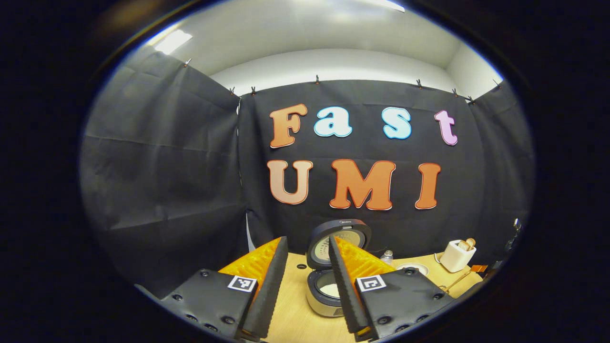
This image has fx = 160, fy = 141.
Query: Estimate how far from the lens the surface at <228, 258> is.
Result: approx. 0.812 m
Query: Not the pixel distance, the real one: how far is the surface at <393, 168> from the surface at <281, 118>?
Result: approx. 0.803 m
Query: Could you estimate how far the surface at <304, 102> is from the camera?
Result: approx. 0.935 m
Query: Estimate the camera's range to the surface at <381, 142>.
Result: approx. 0.785 m
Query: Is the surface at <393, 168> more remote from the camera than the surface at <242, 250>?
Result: no
